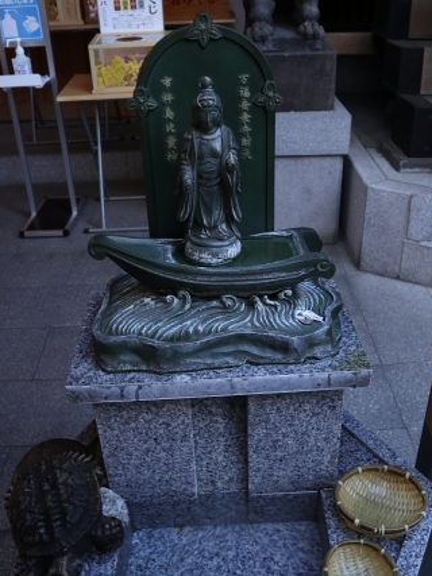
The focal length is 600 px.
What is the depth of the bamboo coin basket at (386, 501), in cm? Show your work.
Edge pixels: (335, 501), (428, 501)
Actual size ≈ 34.2 cm
Apparent size = 428 - 335 = 93 px
Distance from the camera = focal length * actual size / apparent size = 600 * 34.2 / 93 = 220.6 cm
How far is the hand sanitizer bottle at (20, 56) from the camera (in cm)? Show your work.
Edge pixels: (16, 38), (23, 74)
Actual size ≈ 28.4 cm
Apparent size = sqrt((23 - 16)^2 + (74 - 38)^2) = 37 px
Distance from the camera = focal length * actual size / apparent size = 600 * 28.4 / 37 = 460.5 cm
